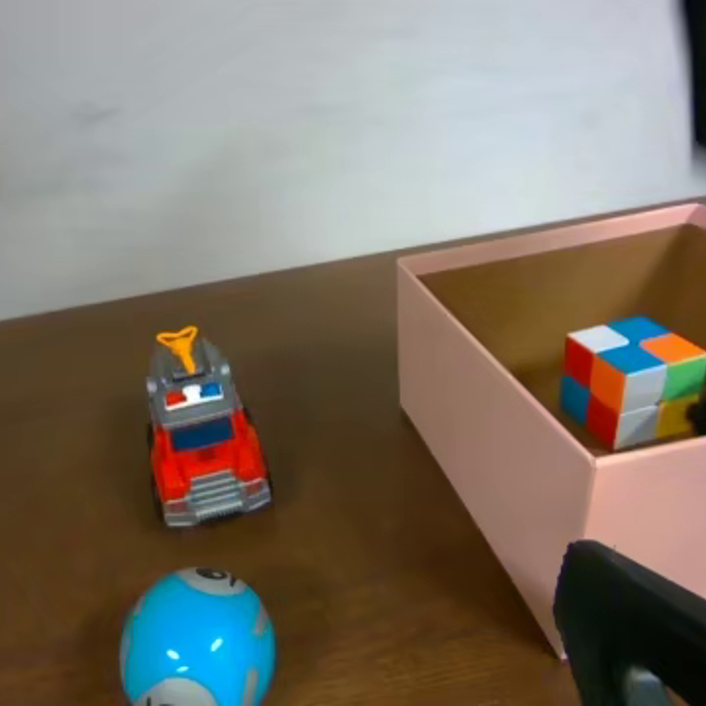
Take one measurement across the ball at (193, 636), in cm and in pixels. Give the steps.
True span ≈ 5.7 cm
Edges: (122, 636), (273, 636)
Span in the image = 273 − 122 = 151 px
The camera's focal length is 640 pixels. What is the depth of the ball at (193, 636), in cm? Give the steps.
Depth = focal length × true span ÷ span in the image = 640 × 5.7 ÷ 151 = 24.2 cm
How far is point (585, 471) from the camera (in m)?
0.211
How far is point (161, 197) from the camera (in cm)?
59.0
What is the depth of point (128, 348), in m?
0.542
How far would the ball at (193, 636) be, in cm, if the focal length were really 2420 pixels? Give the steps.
Depth = focal length × true span ÷ span in the image = 2420 × 5.7 ÷ 151 = 91.4 cm
